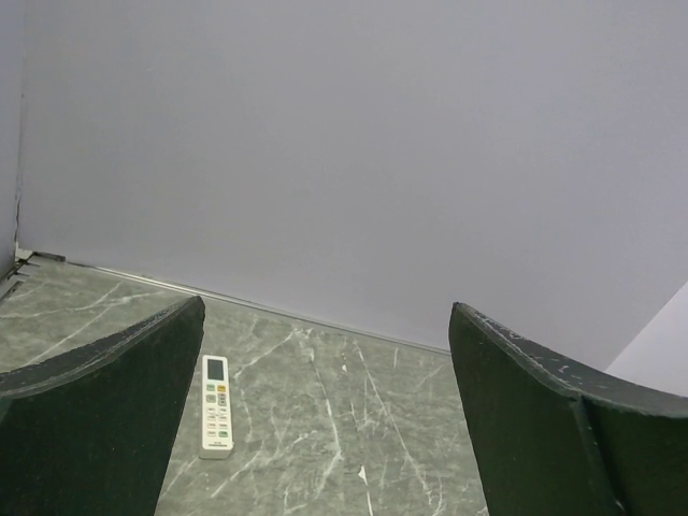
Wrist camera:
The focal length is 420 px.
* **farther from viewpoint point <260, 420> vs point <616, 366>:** point <616, 366>
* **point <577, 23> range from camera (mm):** 586
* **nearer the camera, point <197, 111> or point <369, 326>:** point <197, 111>
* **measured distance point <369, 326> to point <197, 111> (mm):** 495
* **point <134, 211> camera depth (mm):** 665
